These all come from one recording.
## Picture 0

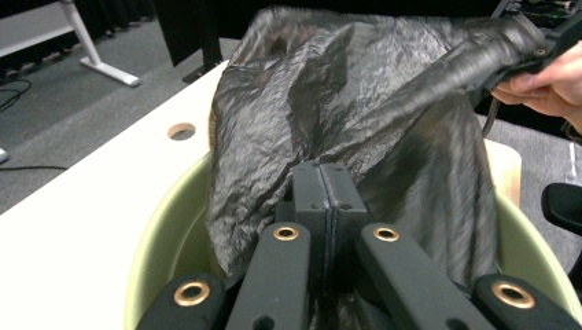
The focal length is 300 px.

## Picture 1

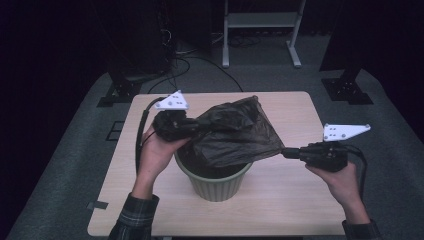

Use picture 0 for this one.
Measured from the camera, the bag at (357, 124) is 15.8 centimeters away.
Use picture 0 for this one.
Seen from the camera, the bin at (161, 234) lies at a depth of 16.2 centimeters.
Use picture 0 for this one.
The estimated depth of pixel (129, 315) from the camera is 13.0 centimeters.
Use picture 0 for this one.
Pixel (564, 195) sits 44.3 centimeters from the camera.
